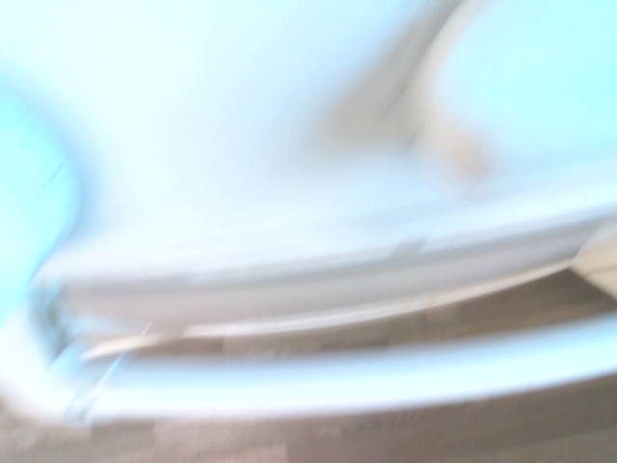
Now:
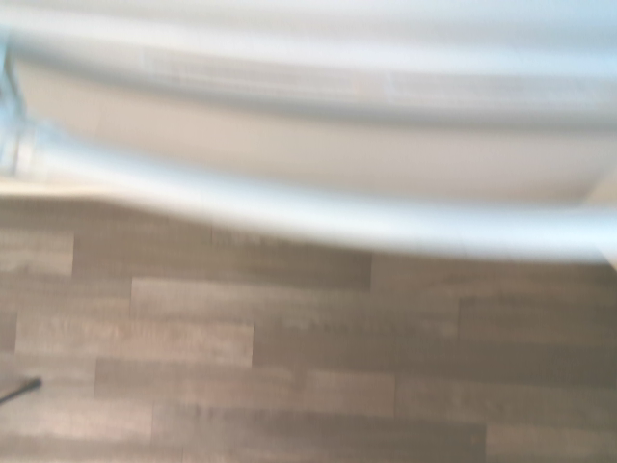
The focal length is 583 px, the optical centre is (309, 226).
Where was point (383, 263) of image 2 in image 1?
[398, 349]
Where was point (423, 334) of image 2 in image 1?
[456, 411]
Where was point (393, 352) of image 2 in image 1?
[432, 438]
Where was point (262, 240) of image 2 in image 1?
[275, 353]
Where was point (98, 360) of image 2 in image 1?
out of view
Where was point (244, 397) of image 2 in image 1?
out of view
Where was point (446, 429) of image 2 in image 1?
out of view
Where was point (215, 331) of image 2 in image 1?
[247, 459]
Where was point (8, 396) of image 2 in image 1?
out of view
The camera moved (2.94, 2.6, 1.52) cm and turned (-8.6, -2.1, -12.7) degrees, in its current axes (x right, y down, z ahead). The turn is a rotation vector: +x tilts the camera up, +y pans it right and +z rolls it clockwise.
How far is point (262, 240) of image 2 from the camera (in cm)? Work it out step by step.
In image 1: (275, 353)
Lens distortion: small
With the camera's turn undone = (275, 353) rotated by (8.6, 2.1, 12.7) degrees = (280, 256)
Shift in x = 280 - 262 = 18 px
Pixels from centre = 280 - 309 = -29 px
Depth = (focal length * move right - pixels from centre * move ahead) / shift = (583 * 2.94 - (-29) * 1.52) / 18 = (1714.02 - (-44.08)) / 18 = 1758.1 / 18 = 97.7 cm
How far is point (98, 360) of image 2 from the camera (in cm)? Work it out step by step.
In image 1: out of view, so can't triangulate
Estimated depth ~ 97.5 cm
